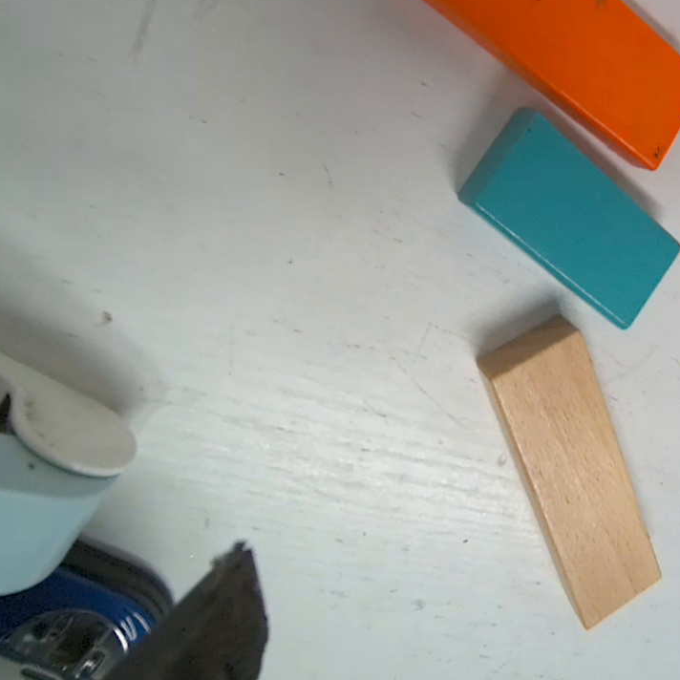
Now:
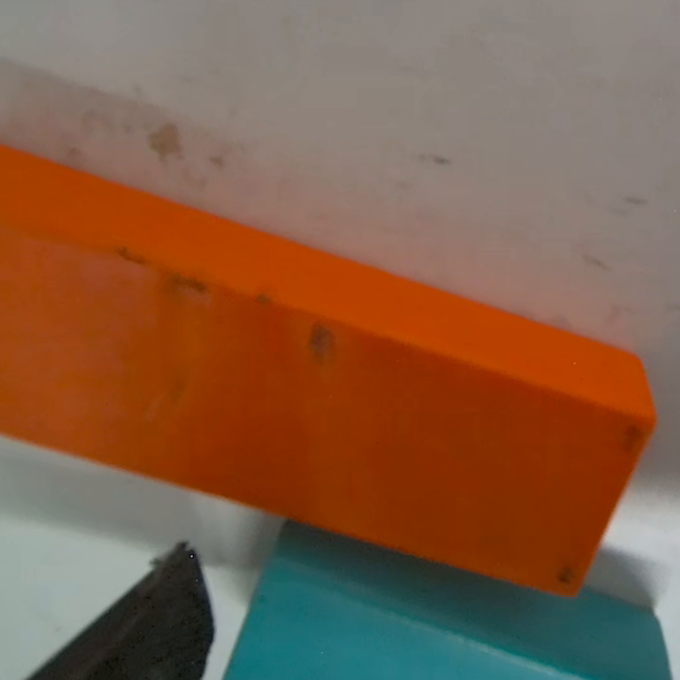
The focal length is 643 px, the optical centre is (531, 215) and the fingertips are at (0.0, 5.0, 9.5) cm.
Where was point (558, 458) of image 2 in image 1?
[670, 88]
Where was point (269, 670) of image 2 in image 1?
[503, 176]
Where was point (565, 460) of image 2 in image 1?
[671, 91]
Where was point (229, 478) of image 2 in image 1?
[536, 56]
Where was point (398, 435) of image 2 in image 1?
[615, 55]
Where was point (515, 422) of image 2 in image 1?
[659, 64]
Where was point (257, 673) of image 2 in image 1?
[496, 178]
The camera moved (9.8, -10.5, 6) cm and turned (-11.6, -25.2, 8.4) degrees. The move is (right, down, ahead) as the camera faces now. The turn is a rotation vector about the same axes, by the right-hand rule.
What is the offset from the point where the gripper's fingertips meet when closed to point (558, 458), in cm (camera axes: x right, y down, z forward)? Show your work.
In image 1: (670, 88)
Lens distortion: small
With the camera's turn undone = (670, 88) rotated by (11.6, 25.2, -8.4) degrees = (1009, -156)
Shift in y = -156 - 458 = -614 px
Pixels from centre = -156 - 215 = -371 px
Depth = (focal length * move down - pixels from centre * move ahead) / shift = (643 * (-10.5) - (-371) * 6) / (-614) = (-6751.5 - (-2226)) / (-614) = -4525.5 / (-614) = 7.4 cm
Right of the camera ≈ 0.3 cm
Down from the camera ≈ 2.6 cm
From the fingertips = (right, down, depth) - fingertips = (0.3, 2.6, 7.4) - (0.0, 5.0, 9.5) = (0.3, -2.4, -2.1) cm
If I closed now, would that point be between the fingertips? no
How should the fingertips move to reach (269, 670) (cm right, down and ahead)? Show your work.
In image 1: (503, 176)
Lens distortion: small
With the camera's turn undone = (503, 176) rotated by (11.6, 25.2, -8.4) degrees = (787, 14)
Shift in y = 14 - 670 = -656 px
Pixels from centre = 14 - 215 = -201 px
Depth = (focal length * move down - pixels from centre * move ahead) / shift = (643 * (-10.5) - (-201) * 6) / (-656) = (-6751.5 - (-1206)) / (-656) = -5545.5 / (-656) = 8.5 cm
Right of the camera ≈ -3.4 cm
Down from the camera ≈ 5.6 cm
From the fingertips = (right, down, depth) - fingertips = (-3.4, 5.6, 8.5) - (0.0, 5.0, 9.5) = (-3.4, 0.6, -1.0) cm
If I closed now, would that point be between the fingertips? maybe
